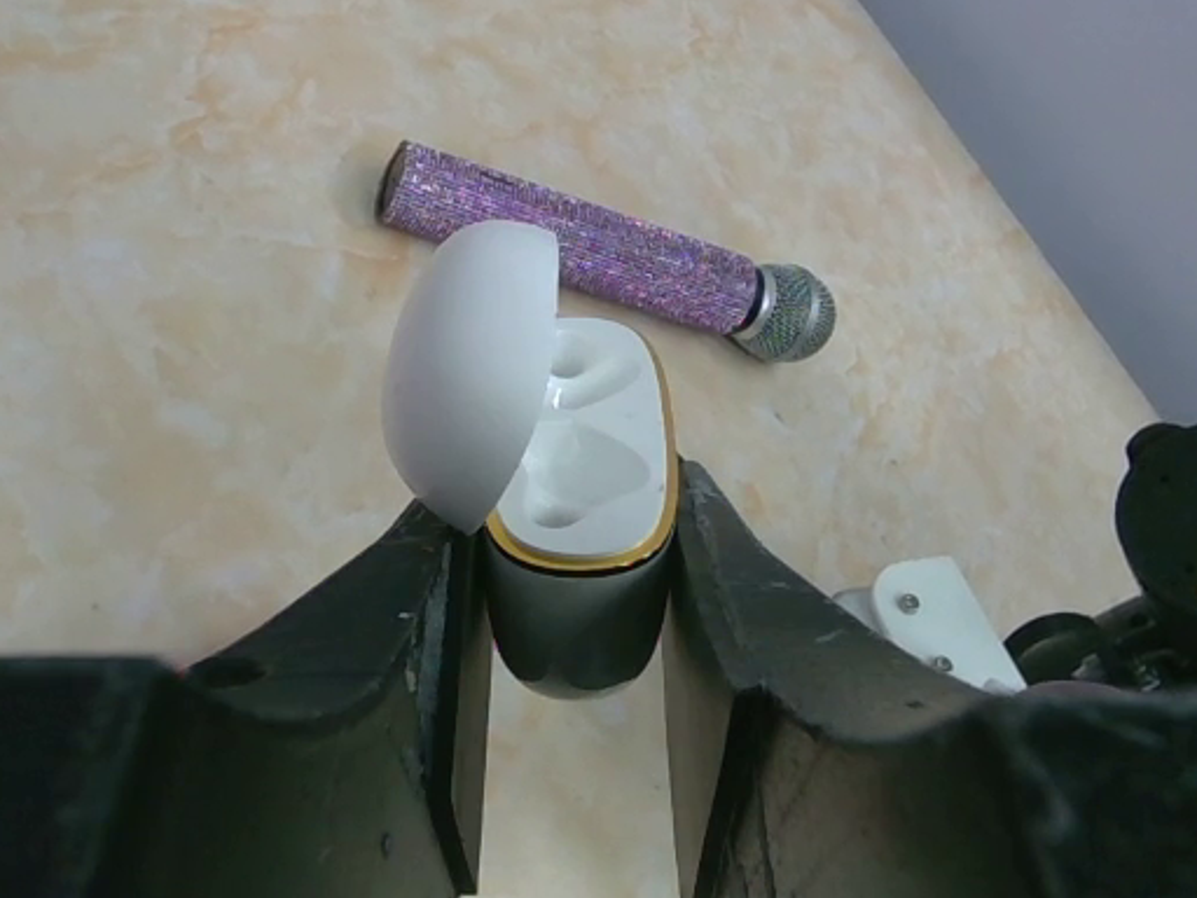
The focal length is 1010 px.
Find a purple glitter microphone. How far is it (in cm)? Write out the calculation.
Location: (693, 284)
Endpoints: (594, 295), (620, 215)
Size in pixels = sqrt((620 - 594)^2 + (295 - 215)^2) = 84 px
Physical size ≈ 3.9 cm
Distance = focal length * physical size / size in pixels = 1010 * 3.9 / 84 = 46.9 cm
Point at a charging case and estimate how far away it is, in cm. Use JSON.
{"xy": [527, 426], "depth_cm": 10.5}
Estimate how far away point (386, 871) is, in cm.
6.0
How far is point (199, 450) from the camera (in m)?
0.35
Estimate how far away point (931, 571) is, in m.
0.29
